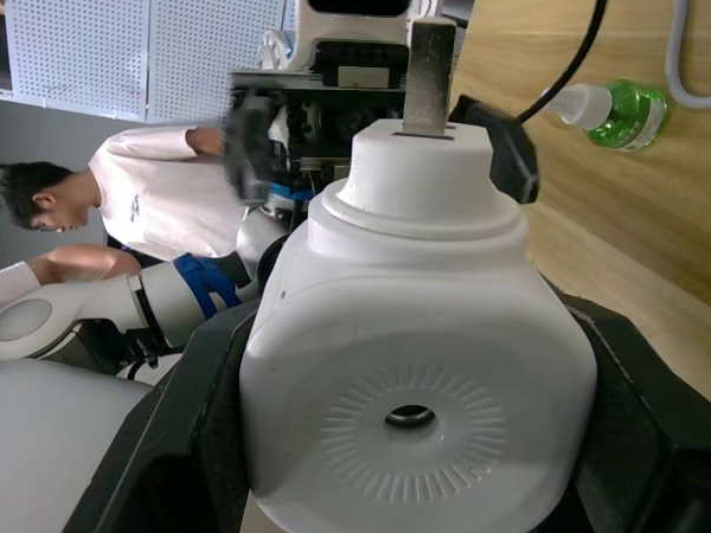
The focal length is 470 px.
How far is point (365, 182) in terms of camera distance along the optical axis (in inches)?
2.75

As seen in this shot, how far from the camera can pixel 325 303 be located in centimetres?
6.4

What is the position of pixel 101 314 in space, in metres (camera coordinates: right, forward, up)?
(-0.165, 0.301, -0.031)

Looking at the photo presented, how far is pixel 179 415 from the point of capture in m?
0.06

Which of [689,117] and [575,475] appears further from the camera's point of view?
[689,117]

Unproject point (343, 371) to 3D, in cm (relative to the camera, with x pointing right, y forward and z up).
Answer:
(-0.2, 6.8, -1.5)

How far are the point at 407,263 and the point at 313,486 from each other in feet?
0.14

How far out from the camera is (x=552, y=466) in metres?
0.07

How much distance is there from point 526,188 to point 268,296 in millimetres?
79

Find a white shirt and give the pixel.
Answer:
(159, 203)

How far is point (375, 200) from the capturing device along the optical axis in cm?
6.9

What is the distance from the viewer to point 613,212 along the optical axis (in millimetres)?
350

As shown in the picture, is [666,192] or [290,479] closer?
[290,479]

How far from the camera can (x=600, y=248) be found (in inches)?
14.16

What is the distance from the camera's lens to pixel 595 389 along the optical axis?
2.79 inches

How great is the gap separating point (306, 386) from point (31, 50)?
161.7 centimetres

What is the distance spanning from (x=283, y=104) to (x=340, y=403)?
134 millimetres
